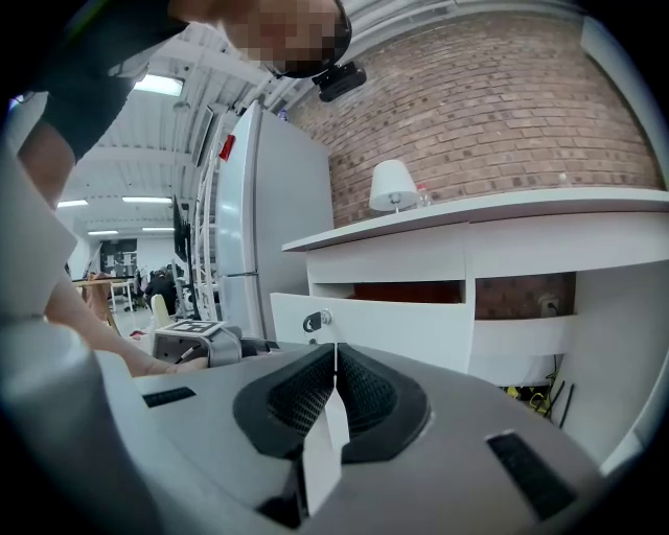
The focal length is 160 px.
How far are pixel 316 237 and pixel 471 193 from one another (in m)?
0.72

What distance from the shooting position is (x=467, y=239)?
0.581 feet

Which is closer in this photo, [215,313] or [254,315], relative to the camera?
[254,315]

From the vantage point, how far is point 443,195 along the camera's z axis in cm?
60.4

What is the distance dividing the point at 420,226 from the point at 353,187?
82.4 cm

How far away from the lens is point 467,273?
180 millimetres

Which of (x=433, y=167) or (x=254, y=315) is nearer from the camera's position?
(x=254, y=315)

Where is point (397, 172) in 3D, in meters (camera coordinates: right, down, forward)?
(0.244, -0.365, 0.546)

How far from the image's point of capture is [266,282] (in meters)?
0.57

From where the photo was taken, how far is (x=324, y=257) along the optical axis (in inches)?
13.25

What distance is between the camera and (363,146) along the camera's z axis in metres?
0.83

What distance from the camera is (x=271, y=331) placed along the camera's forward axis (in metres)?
0.57

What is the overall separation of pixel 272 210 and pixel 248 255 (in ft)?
0.70

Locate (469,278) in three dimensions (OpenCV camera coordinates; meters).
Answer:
(0.185, 0.018, 0.179)

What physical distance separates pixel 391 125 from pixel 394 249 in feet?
3.06

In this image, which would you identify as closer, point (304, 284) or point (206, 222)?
point (304, 284)

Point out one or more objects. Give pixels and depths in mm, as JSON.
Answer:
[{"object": "lamp", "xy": [389, 186], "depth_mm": 545}]

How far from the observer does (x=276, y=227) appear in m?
0.62
